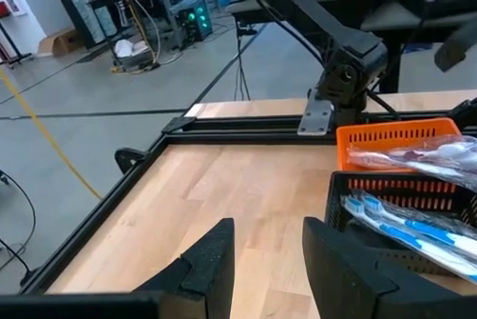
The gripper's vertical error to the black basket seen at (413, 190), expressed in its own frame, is 8 centimetres down.
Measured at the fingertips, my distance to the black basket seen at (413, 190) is 31 centimetres.
